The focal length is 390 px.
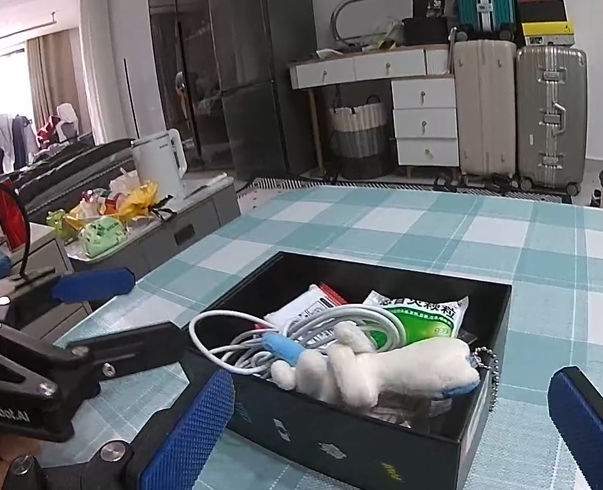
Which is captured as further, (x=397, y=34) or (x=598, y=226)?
(x=397, y=34)

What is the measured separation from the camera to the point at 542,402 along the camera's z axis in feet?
0.633

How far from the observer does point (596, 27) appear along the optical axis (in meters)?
1.383

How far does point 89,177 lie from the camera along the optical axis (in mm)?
1695

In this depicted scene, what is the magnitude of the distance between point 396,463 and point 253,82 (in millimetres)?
2430

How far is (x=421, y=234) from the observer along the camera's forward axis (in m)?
0.447

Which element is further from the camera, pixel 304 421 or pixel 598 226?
pixel 598 226

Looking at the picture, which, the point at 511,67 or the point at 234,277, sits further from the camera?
the point at 511,67

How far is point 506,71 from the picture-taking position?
1.458 m

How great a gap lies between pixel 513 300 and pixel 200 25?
2.817 metres

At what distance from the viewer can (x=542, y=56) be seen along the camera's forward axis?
1.315m

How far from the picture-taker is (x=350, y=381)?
0.152 metres

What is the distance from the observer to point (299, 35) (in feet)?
7.322

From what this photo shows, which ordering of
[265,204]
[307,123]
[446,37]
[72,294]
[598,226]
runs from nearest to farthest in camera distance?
1. [72,294]
2. [598,226]
3. [265,204]
4. [446,37]
5. [307,123]

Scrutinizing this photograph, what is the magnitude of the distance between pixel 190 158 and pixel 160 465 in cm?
330.6

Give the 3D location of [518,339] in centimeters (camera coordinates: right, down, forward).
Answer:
(16.2, 7.2, 25.1)

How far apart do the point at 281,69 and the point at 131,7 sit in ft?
5.829

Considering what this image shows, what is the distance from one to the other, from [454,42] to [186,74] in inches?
78.49

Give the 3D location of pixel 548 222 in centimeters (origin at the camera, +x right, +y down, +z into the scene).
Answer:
(30.6, -3.2, 41.0)

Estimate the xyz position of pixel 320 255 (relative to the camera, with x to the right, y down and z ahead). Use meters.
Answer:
(0.022, 0.012, 0.446)

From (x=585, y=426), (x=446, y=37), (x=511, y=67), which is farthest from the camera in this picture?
(x=446, y=37)

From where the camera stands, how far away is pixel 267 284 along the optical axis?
284 millimetres

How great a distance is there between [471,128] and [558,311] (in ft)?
5.488
